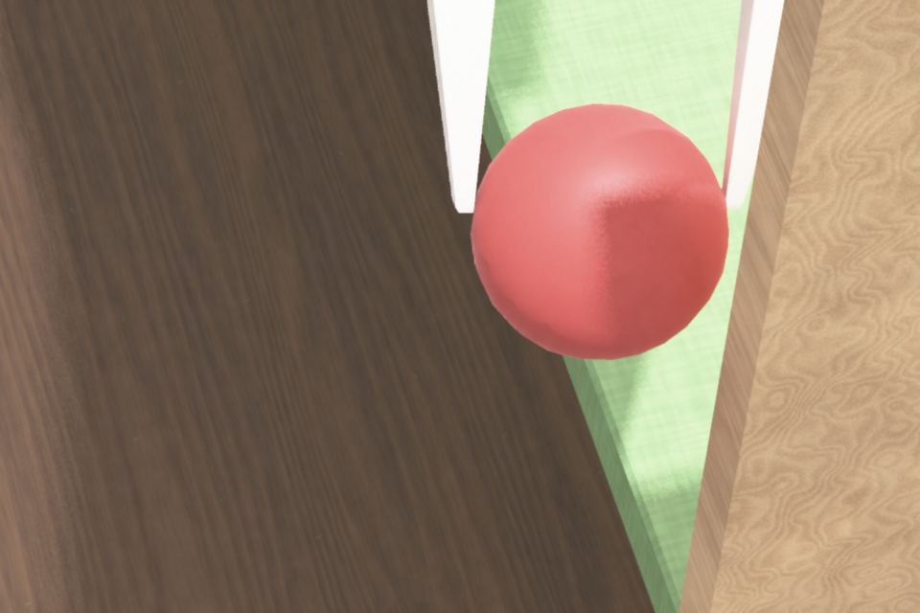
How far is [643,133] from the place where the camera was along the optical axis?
96.5 centimetres

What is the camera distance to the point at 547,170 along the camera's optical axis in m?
0.96

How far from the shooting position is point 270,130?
2.34 m

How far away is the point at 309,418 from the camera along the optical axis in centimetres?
222.1

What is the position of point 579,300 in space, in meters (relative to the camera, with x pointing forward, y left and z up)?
(0.959, -0.032, 0.002)

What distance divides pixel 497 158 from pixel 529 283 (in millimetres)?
40

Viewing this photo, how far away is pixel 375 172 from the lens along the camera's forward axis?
91.64 inches

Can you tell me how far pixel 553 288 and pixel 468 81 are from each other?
59 mm

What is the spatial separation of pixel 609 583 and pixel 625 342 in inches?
47.36

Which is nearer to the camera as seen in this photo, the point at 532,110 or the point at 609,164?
the point at 609,164

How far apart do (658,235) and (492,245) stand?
46 mm

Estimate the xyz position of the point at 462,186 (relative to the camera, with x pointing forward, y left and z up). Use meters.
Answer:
(0.974, -0.001, 0.032)

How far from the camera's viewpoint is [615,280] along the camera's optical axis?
0.96 metres

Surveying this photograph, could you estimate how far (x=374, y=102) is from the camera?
2.36 m

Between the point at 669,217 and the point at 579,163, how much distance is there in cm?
2.8

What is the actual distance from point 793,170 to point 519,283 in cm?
12.3

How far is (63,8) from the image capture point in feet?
7.86

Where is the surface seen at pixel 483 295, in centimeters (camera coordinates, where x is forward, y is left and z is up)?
(227.7, -1.5, 0.7)

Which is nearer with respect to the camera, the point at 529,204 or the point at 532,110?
the point at 529,204

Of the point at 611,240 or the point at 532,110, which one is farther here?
the point at 532,110

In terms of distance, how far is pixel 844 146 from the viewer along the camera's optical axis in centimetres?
85.9
